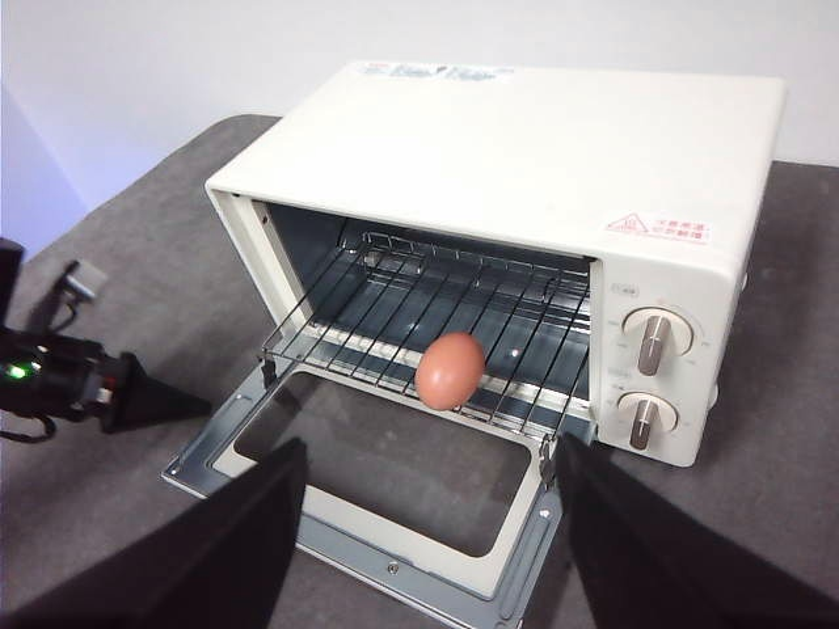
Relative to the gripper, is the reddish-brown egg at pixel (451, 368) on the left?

No.

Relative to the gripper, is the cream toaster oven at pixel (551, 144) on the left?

No.

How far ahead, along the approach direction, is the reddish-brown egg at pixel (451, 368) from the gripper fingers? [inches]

About 10.2 in.

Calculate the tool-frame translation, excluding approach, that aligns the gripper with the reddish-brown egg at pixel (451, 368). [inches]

To line the gripper up with the reddish-brown egg at pixel (451, 368) in its own frame, it should move 0.6 in to the right and 4.4 in down.

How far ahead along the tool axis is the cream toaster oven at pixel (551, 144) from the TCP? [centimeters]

29.8 cm or so.

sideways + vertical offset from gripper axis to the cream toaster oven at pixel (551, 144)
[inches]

It's 3.1 in to the right and 1.4 in up in the gripper's frame.

